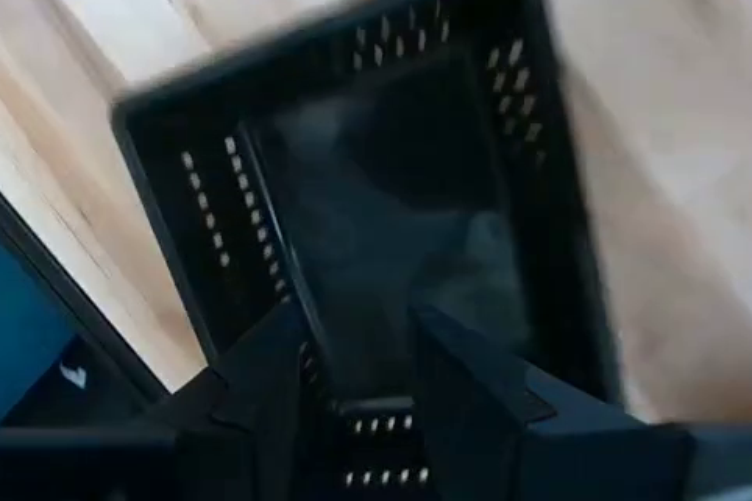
Q1. Sideways move to line up with the black basket near (x=364, y=144), please. [inches] Leave out the unit. Positive means right.
A1. +0.5

Q2. In the wrist cam view, is the black basket near (x=364, y=144) up or down from where the gripper points, and by how much, in inches? Leave out the unit. Count up as positive.
A2. +0.8

